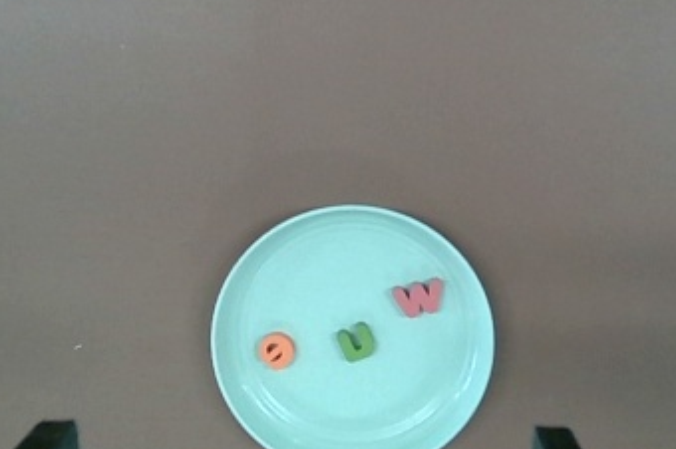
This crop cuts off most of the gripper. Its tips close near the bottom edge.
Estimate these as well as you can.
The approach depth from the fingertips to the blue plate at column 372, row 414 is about 0.383 metres.
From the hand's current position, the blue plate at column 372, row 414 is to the right.
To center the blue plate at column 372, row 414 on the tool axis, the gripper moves 0.022 metres to the right and 0.169 metres down.
